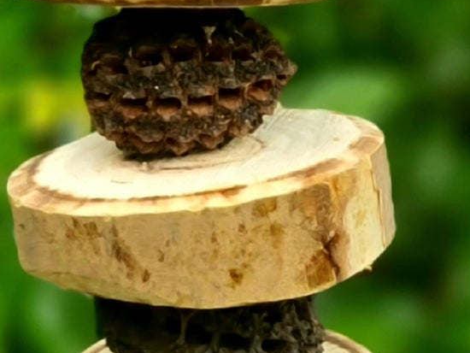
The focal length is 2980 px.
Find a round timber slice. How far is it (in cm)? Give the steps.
Position in the image: (211, 214)
Opposite edges: (18, 232), (391, 201)
Span in the image = √((391 − 18)² + (232 − 201)²) = 374 px
Actual span ≈ 5.3 cm
Depth = focal length × actual span ÷ span in the image = 2980 × 5.3 ÷ 374 = 42.2 cm
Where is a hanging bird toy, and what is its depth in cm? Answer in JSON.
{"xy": [198, 159], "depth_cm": 43.3}
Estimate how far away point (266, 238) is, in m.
0.416
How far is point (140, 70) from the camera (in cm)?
43.6
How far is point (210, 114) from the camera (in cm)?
43.5
